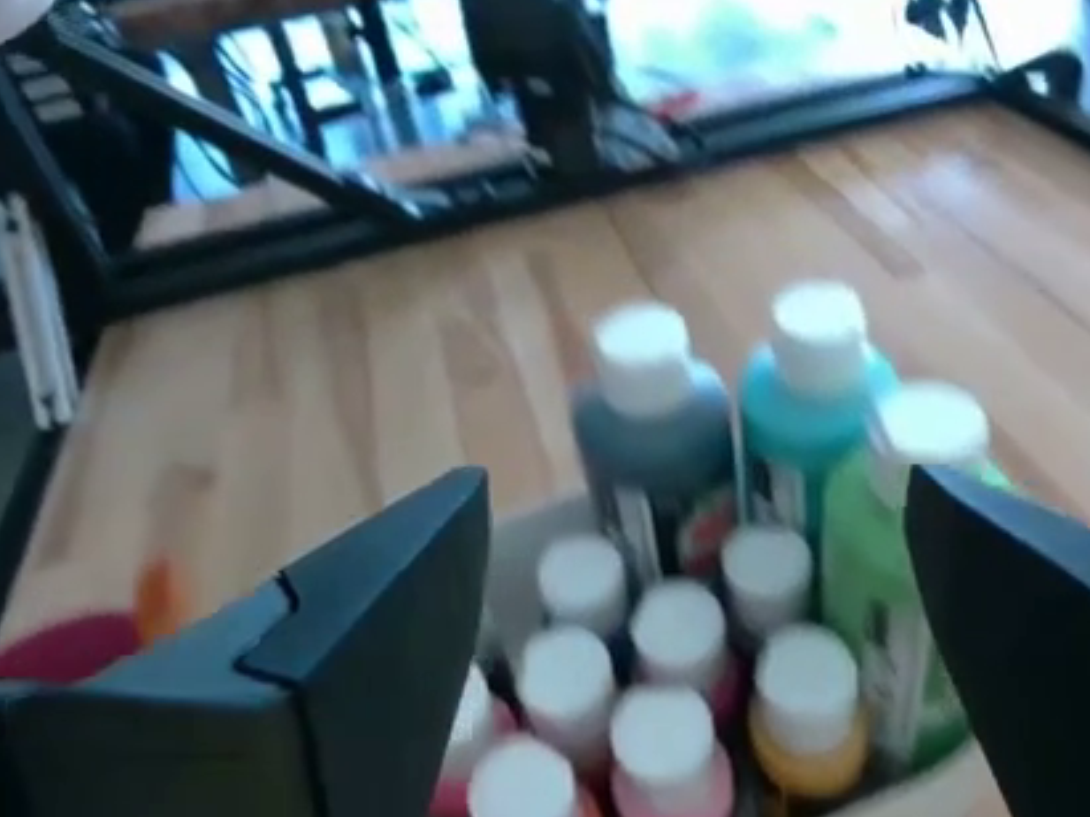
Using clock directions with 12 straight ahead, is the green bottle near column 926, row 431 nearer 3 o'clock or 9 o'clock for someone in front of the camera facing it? 9 o'clock.
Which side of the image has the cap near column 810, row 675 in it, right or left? Right.
